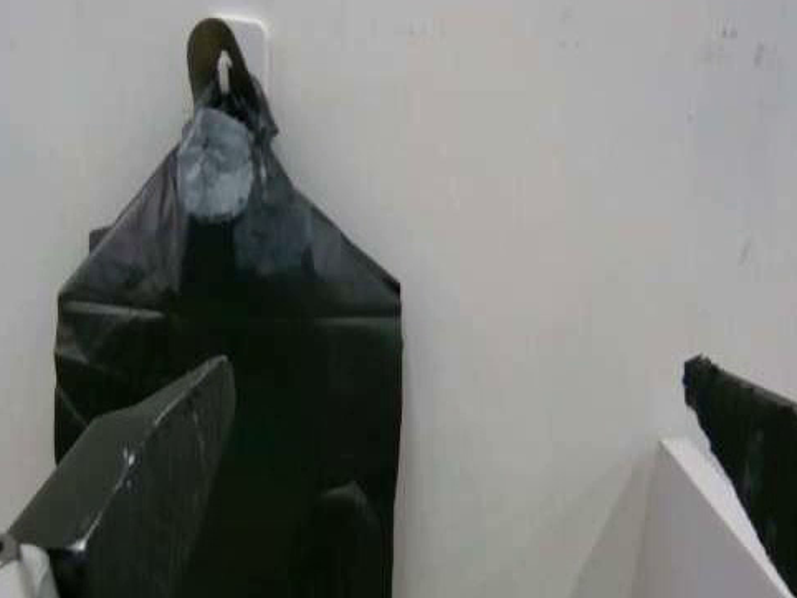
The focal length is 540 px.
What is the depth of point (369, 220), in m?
0.434
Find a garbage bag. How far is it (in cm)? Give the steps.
Pixel: (220, 263)
Edge pixels: (55, 355), (400, 355)
Span in pixels = 400 - 55 = 345 px
Physical span: about 28.0 cm
Distance from the camera = focal length * physical span / span in pixels = 540 * 28.0 / 345 = 43.8 cm
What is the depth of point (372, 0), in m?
0.404
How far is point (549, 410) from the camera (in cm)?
45.6
